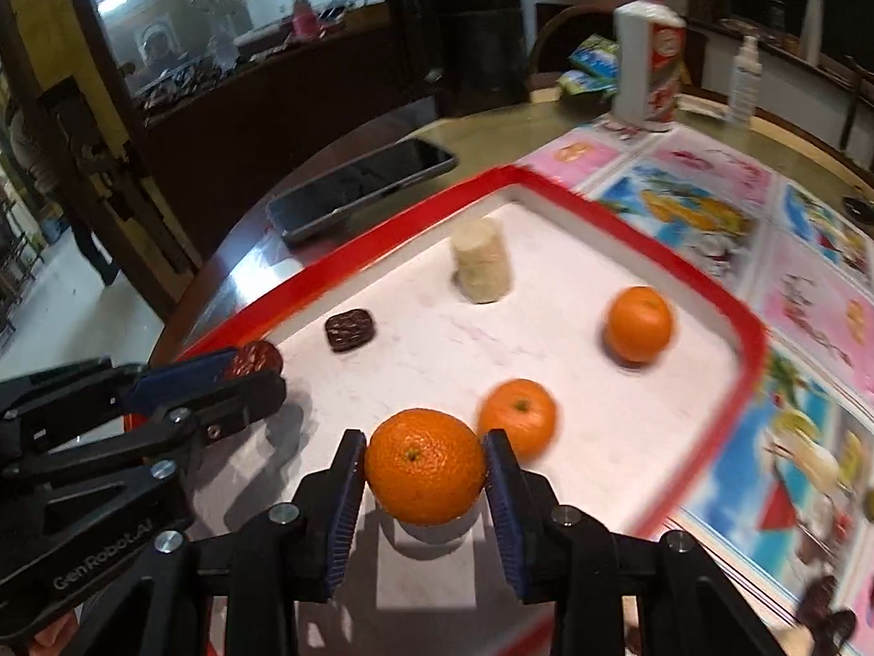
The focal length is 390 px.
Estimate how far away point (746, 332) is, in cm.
15.4
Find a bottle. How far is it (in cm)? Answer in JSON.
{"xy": [643, 56], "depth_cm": 27.7}
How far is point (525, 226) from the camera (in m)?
0.249
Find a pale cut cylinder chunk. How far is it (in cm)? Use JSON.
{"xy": [477, 243], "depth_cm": 18.9}
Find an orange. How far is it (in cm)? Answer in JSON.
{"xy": [424, 459], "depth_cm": 10.0}
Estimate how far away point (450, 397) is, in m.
0.182
